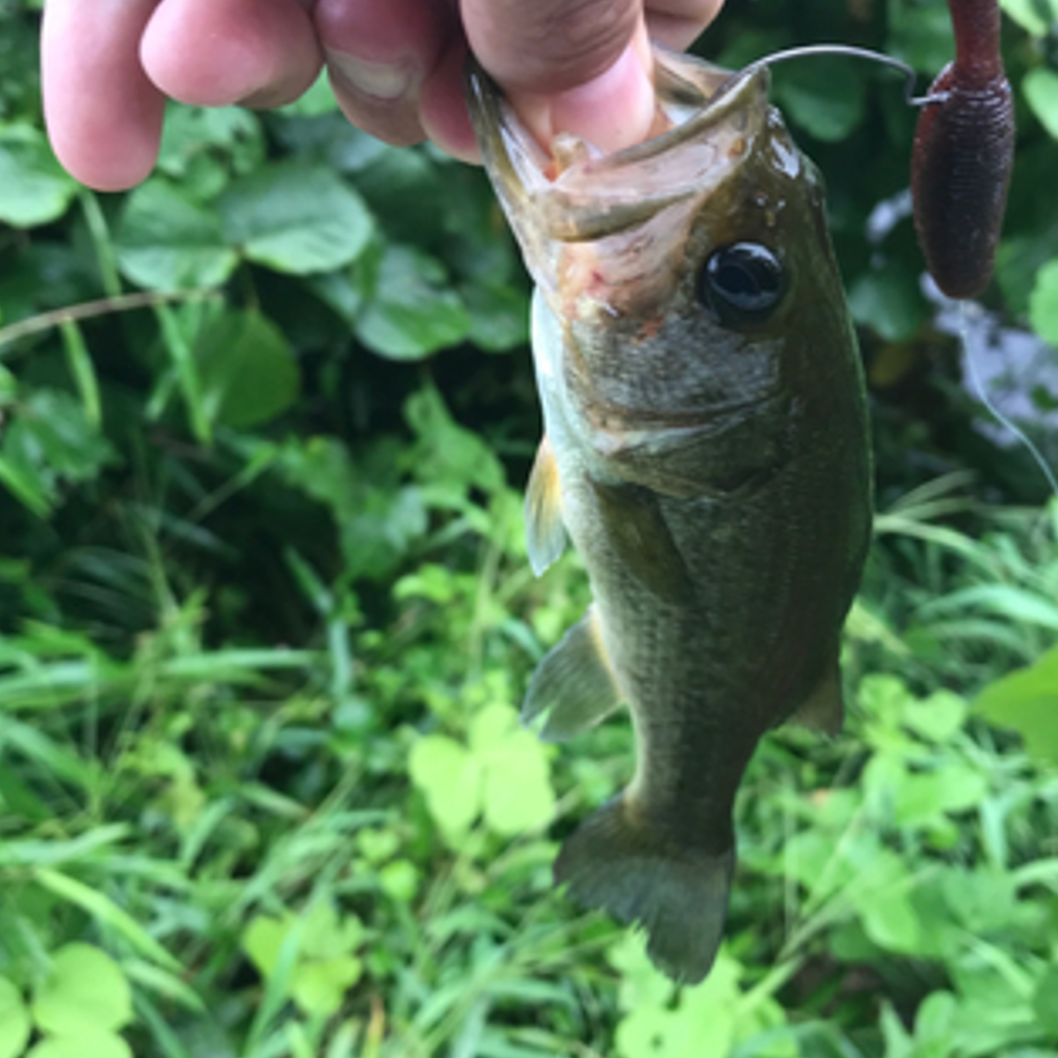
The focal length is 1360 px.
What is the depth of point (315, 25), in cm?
27.8
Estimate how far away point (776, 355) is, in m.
0.221
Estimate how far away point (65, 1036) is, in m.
0.343
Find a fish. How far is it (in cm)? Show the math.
Pixel: (685, 473)
Edges: (678, 55), (692, 978)
Size in pixels = √((692 − 678)² + (978 − 55)²) = 923 px
True size ≈ 15.8 cm
Distance = focal length × true size / size in pixels = 1360 × 15.8 / 923 = 23.3 cm
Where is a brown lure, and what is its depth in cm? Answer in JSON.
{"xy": [965, 112], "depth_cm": 18.7}
